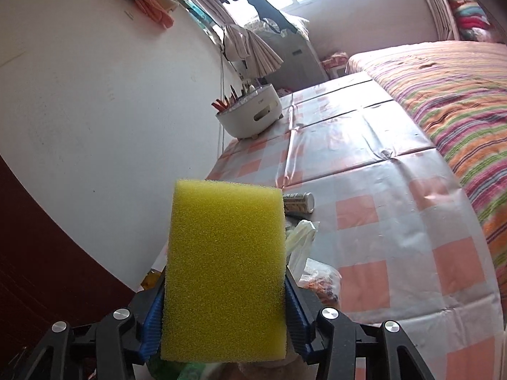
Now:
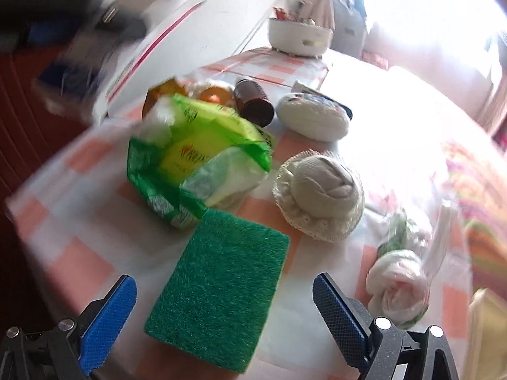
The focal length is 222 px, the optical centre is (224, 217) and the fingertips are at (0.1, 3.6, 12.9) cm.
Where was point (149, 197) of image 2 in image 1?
out of view
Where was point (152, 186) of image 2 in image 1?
[166, 379]
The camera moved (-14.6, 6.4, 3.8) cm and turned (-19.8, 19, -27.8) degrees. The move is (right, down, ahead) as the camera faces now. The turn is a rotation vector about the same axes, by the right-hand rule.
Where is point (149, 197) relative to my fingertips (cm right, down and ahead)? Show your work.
In image 1: out of view, so can't triangulate
Depth by eye ~ 16.3 cm
Right of the camera ~ -5.8 cm
Down from the camera ~ -1.5 cm
Offset = (right, down, depth) - fingertips = (-5.8, -1.5, 16.3) - (0.1, 3.6, 12.9) = (-5.9, -5.1, 3.4) cm
Between the fingers? no
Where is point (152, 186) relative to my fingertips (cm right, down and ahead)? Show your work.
In image 1: (166, 379)
Lens distortion: too large to triangulate
Depth by eye ~ 17.0 cm
Right of the camera ~ -5.8 cm
Down from the camera ~ -2.5 cm
Offset = (right, down, depth) - fingertips = (-5.8, -2.5, 17.0) - (0.1, 3.6, 12.9) = (-5.9, -6.1, 4.1) cm
Between the fingers? no
